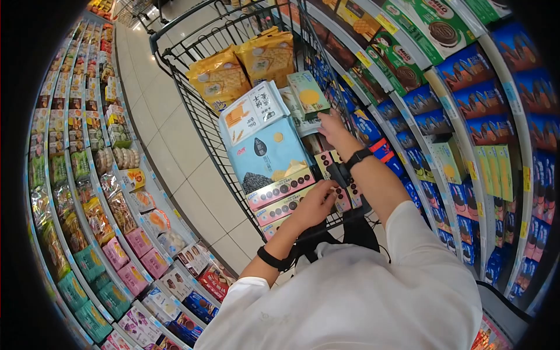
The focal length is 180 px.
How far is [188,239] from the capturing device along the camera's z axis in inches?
52.58

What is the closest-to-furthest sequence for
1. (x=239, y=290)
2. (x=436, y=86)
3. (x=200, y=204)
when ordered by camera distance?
1. (x=239, y=290)
2. (x=436, y=86)
3. (x=200, y=204)

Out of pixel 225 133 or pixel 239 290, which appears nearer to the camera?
pixel 239 290

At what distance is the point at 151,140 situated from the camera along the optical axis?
1.311m

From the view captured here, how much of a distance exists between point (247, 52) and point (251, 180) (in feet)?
1.373

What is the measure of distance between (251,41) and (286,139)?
1.156 feet

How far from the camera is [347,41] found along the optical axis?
57.6 centimetres

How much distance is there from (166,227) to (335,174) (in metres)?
1.587

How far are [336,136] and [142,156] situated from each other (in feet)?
5.874

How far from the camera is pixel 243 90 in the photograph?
59.1 centimetres

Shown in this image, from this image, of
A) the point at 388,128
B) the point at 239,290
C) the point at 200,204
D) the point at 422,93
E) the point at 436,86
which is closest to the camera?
the point at 239,290

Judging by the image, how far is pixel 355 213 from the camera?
584mm

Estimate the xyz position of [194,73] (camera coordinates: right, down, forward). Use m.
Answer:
(-0.325, -0.341, 0.428)

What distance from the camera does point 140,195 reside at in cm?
114.8

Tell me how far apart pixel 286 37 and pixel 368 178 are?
49.4 centimetres

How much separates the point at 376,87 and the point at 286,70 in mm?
476

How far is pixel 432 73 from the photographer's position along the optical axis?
0.345m

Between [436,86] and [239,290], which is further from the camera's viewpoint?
[436,86]

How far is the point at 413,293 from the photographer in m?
0.152

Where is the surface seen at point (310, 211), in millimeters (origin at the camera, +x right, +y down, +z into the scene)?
(32, 69, 403)

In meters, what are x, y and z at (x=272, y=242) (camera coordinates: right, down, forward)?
(-0.056, 0.142, 0.396)

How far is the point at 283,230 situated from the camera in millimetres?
398

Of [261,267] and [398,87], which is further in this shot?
[398,87]
